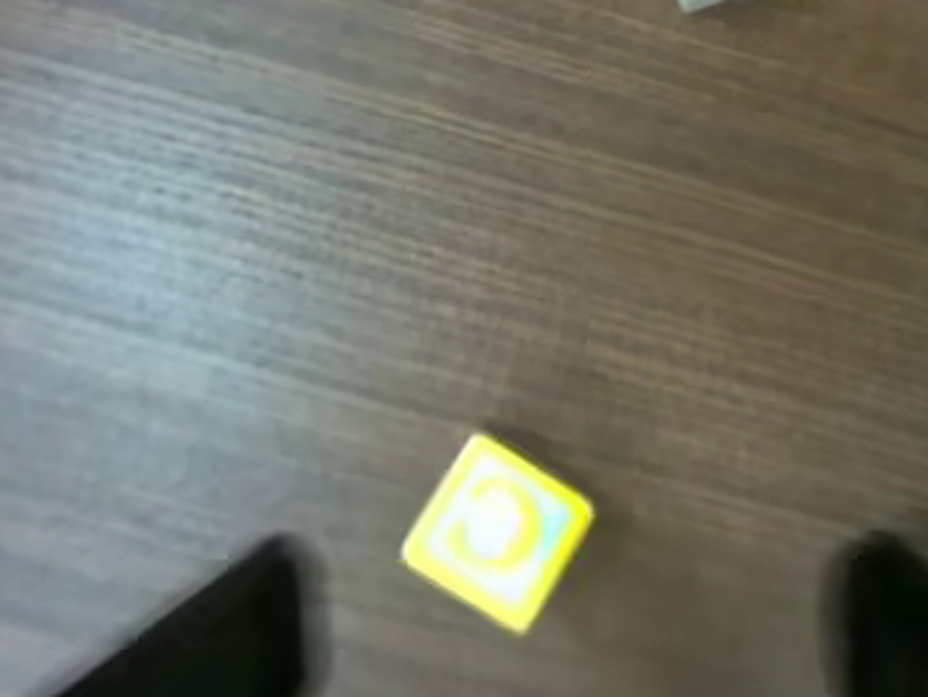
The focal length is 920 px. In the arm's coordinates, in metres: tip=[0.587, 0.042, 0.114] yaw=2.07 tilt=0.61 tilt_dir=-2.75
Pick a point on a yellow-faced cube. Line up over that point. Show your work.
Yellow-faced cube: at (504, 521)
Where the gripper would land: (551, 492)
Error right in the image ~ -0.009 m
Error up in the image ~ -0.006 m
Image right, in the arm's axes = (cos(yaw), sin(yaw)) = (cos(2.07), sin(2.07)) = (-0.479, 0.878)
Image up, in the arm's axes = (-sin(yaw), cos(yaw)) = (-0.878, -0.479)
Move = error right * image right + error up * image up = -0.009 * (-0.479, 0.878) + (-0.006) * (-0.878, -0.479) = (0.010, -0.005) m
New position = tip + move = (0.587, 0.042) + (0.010, -0.005) = (0.597, 0.037) m
Length of the move = sqrt(0.010**2 + (-0.005)**2) = 0.011 m
Lined up before the move (within 0.02 m)? 0.011 < 0.02, so yes
